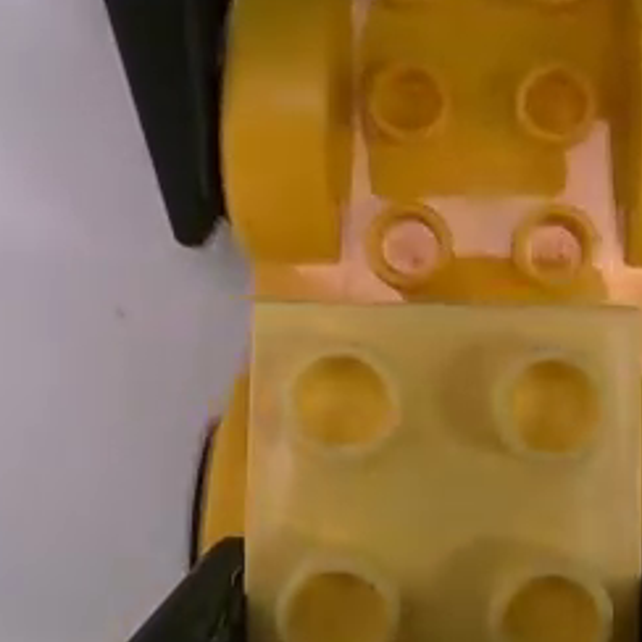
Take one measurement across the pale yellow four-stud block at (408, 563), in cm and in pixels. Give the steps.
True span ≈ 3.2 cm
Opposite edges: (245, 561), (637, 567)
Span in pixels = √((637 − 245)² + (567 − 561)²) = 392 px
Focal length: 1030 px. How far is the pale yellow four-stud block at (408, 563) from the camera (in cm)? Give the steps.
Distance = focal length × true span / span in pixels = 1030 × 3.2 / 392 = 8.4 cm
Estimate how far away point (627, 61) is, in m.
0.106
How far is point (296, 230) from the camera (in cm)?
10.8
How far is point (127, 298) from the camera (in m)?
0.136
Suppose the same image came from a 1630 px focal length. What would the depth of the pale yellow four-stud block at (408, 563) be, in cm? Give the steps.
Distance = focal length × true span / span in pixels = 1630 × 3.2 / 392 = 13.3 cm
